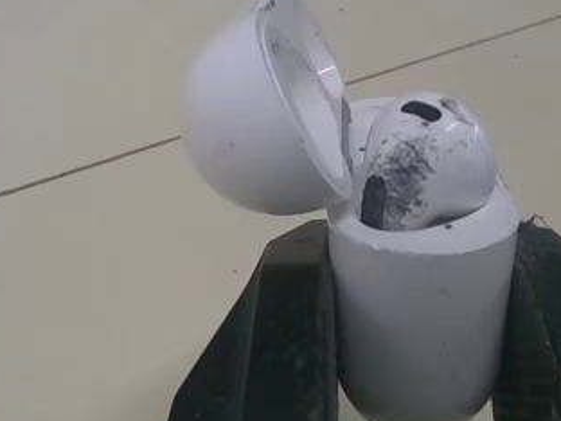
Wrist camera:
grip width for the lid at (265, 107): 1.8 centimeters
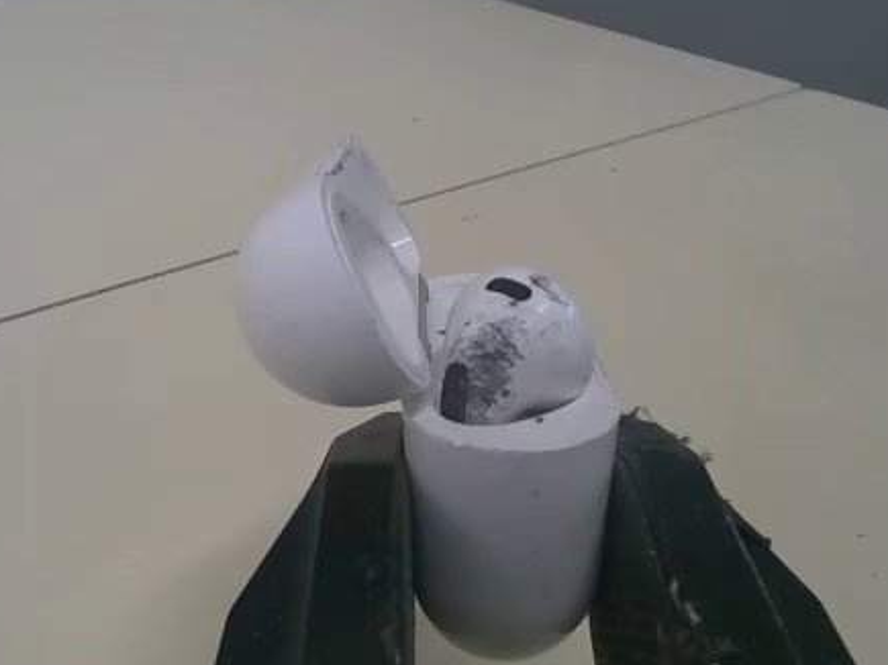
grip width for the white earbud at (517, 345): 1.3 centimeters
